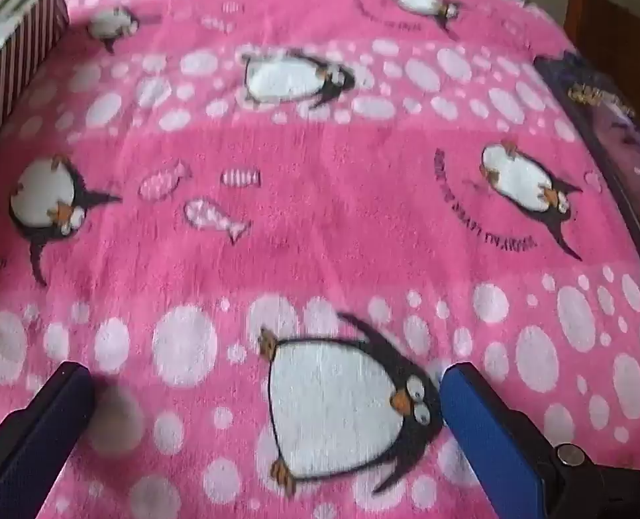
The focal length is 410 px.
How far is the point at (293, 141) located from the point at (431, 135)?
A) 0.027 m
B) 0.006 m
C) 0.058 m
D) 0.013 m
C

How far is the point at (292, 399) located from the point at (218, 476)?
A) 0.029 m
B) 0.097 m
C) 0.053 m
A

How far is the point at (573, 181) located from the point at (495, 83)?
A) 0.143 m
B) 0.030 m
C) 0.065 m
C

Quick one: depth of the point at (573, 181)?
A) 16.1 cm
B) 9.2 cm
A

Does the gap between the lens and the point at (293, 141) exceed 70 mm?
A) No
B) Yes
B

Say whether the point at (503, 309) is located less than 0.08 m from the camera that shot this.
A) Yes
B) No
B

